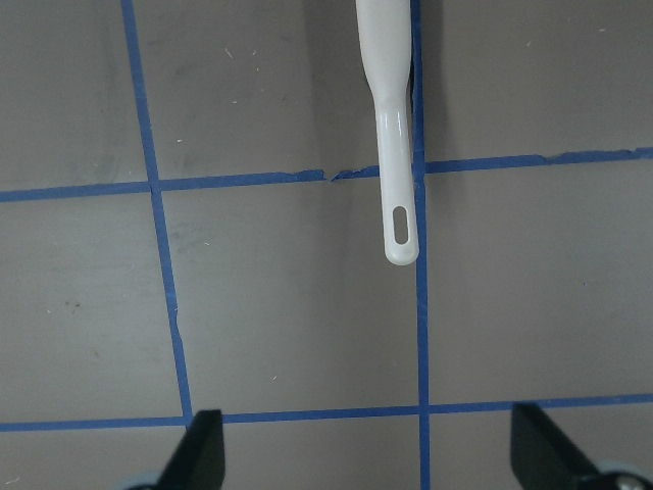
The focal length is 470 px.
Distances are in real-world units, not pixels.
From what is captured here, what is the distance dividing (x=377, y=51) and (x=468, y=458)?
0.401m

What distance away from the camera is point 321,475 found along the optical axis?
494 millimetres

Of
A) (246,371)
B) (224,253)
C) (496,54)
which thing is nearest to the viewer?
(496,54)

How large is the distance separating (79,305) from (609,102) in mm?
513

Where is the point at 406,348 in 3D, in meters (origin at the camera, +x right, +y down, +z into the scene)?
(0.076, 0.098, 0.457)

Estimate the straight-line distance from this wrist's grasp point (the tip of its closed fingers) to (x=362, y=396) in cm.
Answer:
32.4

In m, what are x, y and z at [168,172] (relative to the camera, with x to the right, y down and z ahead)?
(-0.142, -0.067, 0.423)

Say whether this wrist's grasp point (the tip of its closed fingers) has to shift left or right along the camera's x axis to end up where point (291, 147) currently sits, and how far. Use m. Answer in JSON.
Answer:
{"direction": "left", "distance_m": 0.044}

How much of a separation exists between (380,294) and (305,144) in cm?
15.4

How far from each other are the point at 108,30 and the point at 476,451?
1.714 ft

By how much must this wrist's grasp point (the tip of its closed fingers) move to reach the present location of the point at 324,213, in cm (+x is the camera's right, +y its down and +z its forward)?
(-1.5, -8.8, 26.8)

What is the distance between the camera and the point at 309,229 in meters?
0.432

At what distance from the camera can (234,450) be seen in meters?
0.490

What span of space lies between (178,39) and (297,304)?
10.00 inches

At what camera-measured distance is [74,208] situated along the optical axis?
0.433m

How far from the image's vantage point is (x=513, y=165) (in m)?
0.413

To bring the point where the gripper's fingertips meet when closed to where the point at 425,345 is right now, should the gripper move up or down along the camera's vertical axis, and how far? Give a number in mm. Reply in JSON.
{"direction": "down", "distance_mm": 37}

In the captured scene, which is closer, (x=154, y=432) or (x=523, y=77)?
(x=523, y=77)

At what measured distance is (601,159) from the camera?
40.9cm

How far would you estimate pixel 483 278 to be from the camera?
1.437 ft

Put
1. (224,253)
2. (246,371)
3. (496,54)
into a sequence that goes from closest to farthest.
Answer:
(496,54) < (224,253) < (246,371)

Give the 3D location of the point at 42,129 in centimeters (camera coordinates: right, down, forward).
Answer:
(-25.2, -10.4, 41.7)

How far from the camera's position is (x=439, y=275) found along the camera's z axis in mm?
439

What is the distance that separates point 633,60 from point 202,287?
1.383 ft

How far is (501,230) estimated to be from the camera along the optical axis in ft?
1.399

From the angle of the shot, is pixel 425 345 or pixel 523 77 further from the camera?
pixel 425 345

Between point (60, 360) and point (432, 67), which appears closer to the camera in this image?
point (432, 67)
